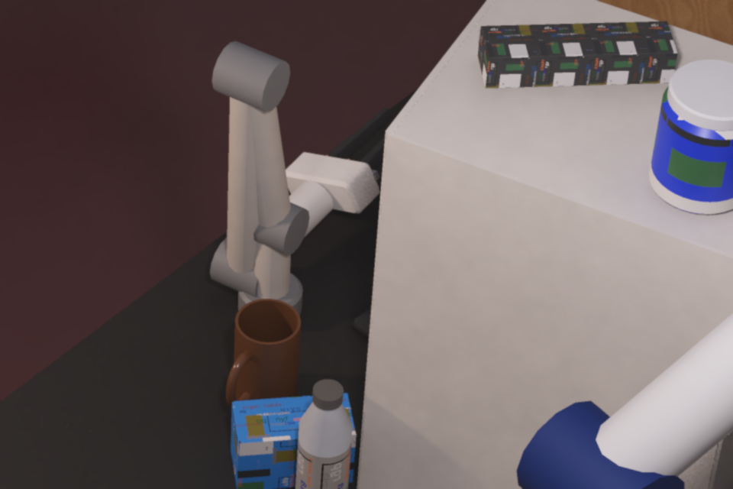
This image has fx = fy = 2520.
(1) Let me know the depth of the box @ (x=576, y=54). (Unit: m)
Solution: ~2.29 m
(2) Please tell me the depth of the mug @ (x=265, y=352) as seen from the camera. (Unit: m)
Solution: ~2.60 m
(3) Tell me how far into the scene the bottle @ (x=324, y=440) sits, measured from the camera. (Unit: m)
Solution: ~2.48 m
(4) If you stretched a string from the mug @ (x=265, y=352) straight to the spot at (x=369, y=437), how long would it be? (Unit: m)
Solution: ~0.16 m
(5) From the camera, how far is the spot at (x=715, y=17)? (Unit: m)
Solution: ~3.01 m
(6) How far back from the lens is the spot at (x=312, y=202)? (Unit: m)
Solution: ~2.80 m
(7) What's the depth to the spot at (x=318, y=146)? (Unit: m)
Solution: ~4.07 m
